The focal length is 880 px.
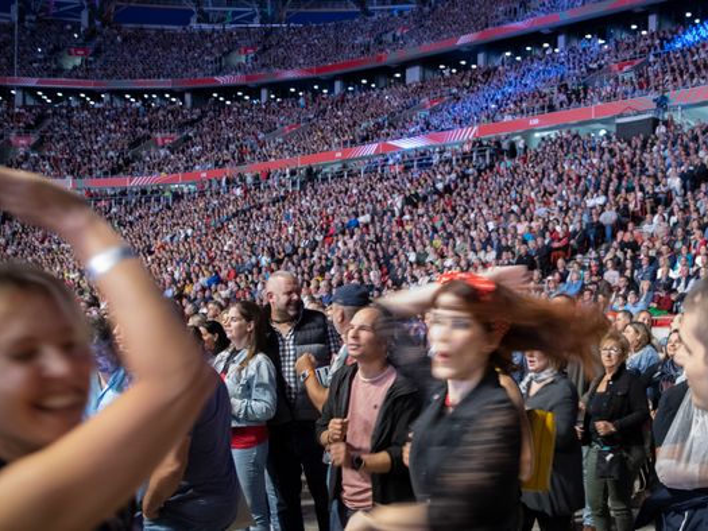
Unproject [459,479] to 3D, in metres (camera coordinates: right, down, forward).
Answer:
(0.28, 0.56, 2.32)

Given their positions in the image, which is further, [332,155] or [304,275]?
[332,155]

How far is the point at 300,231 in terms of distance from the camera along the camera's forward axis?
27.4 meters

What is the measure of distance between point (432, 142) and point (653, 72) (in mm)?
8572

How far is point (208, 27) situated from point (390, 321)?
5861cm

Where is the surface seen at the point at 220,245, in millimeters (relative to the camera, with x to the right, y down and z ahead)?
(-4430, -649, 29389)

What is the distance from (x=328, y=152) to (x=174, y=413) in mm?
36177

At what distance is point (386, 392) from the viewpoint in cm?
397

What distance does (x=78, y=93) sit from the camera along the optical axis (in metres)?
55.5

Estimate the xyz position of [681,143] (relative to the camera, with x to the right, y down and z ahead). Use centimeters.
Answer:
(761, -283, 2046)

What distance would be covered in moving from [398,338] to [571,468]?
5.11 ft

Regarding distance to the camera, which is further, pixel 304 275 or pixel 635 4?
pixel 635 4

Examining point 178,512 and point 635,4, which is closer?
point 178,512

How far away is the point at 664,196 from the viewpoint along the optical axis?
17.7 meters

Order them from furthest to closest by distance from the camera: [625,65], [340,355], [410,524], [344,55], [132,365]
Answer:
[344,55]
[625,65]
[340,355]
[410,524]
[132,365]

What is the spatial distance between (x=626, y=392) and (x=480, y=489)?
3715mm

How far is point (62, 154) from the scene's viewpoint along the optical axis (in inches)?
1860

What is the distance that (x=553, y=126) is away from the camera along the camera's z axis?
29326 millimetres

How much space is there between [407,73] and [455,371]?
146 feet

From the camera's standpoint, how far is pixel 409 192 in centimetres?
2666

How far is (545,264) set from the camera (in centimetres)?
1682

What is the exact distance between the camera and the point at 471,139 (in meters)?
31.1

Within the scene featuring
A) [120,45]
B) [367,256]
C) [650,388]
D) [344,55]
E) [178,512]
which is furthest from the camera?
[120,45]
